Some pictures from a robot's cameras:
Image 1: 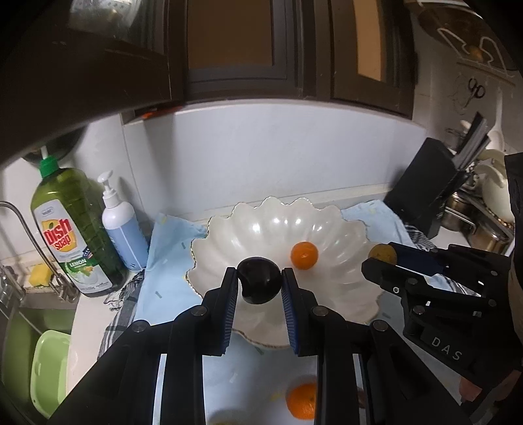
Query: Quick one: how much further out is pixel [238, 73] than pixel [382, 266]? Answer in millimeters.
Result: 242 mm.
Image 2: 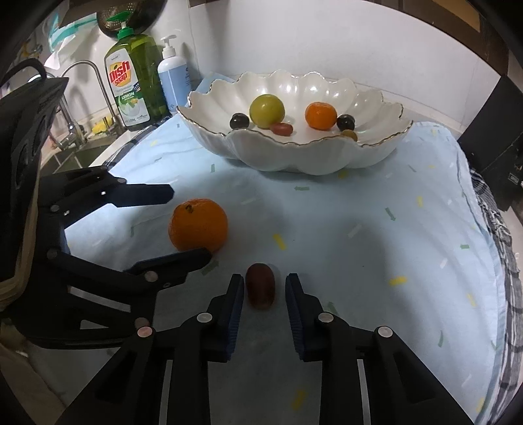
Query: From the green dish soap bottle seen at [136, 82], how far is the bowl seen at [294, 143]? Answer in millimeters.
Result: 366 mm.
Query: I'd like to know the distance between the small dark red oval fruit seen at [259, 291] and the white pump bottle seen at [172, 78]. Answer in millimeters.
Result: 400 mm.
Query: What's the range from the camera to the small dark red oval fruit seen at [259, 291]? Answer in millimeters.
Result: 121 mm.
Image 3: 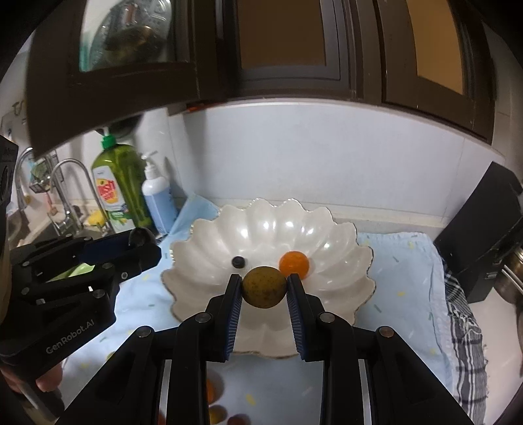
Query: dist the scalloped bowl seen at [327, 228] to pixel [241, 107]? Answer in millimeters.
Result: 253 mm.
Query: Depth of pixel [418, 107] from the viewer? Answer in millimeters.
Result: 263 mm.
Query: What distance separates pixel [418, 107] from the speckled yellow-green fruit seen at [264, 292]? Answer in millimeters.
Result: 444 mm.
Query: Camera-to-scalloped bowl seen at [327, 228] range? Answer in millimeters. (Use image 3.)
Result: 329 mm.
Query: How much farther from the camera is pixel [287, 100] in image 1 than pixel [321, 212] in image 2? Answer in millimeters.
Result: 164 mm.
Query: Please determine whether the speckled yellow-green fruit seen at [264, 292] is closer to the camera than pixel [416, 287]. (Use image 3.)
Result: Yes.
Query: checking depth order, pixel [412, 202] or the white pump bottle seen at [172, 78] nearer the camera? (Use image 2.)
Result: Pixel [412, 202].
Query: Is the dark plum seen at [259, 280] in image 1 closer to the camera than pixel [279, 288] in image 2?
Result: Yes.
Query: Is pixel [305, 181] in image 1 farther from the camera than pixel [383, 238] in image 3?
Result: Yes.
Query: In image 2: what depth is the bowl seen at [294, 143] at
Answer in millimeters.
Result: 134 mm.
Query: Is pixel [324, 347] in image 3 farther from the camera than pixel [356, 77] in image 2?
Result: No.
